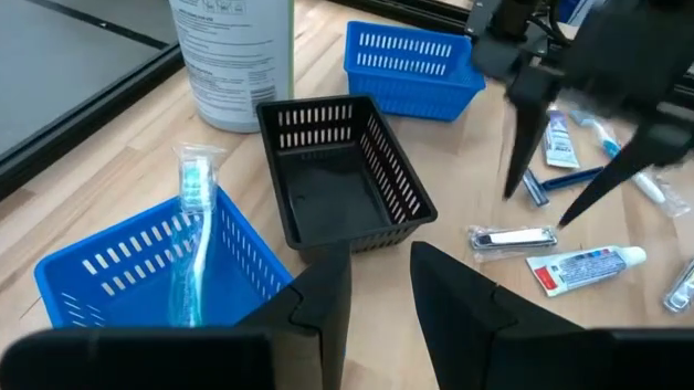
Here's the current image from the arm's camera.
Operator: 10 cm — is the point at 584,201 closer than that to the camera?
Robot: Nope.
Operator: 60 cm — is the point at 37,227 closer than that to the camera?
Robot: Yep.
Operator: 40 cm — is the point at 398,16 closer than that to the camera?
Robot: Nope.
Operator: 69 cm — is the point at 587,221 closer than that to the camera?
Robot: Yep.
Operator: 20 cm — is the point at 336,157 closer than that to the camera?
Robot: Nope.
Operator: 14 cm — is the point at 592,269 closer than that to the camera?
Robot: Nope.
